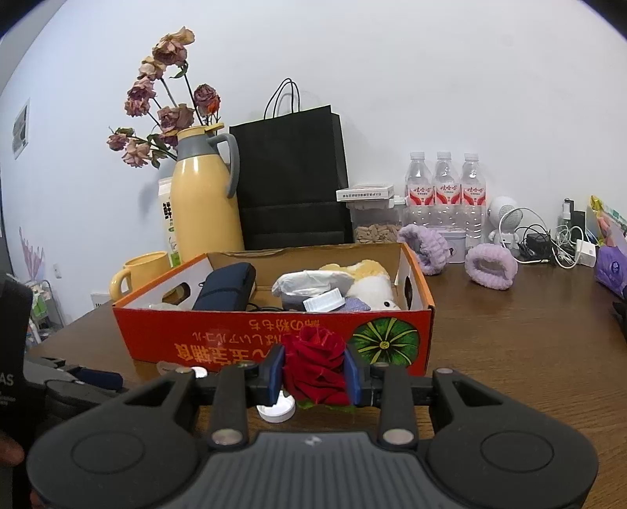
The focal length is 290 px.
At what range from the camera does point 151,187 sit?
813mm

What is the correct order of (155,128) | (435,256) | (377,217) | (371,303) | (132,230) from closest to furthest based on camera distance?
(371,303) < (435,256) < (377,217) < (155,128) < (132,230)

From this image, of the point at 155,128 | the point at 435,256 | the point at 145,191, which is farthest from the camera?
the point at 145,191

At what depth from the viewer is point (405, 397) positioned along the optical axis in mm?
75

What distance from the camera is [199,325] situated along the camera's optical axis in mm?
245

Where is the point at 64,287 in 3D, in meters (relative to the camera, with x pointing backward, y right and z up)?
(-1.185, -1.401, -0.026)

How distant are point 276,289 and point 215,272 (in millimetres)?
100

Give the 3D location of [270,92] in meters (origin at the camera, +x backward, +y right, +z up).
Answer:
(-0.621, -0.111, 0.484)

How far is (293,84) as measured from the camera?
1.964 feet

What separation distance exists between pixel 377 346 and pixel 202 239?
0.415m

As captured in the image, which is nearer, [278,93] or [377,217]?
[377,217]

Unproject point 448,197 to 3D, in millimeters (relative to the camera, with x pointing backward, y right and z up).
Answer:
(-559, 287, 183)

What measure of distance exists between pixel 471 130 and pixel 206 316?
66.1cm

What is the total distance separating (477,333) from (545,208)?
525 millimetres

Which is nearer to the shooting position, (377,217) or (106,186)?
(377,217)

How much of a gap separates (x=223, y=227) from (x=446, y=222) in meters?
0.463

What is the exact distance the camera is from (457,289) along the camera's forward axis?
0.408 metres

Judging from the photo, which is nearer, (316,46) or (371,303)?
(371,303)

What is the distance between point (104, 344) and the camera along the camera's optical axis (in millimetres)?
335

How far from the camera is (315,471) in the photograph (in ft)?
0.152

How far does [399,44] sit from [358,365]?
736 mm

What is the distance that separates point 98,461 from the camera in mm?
38

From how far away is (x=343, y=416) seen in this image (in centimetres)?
20.3
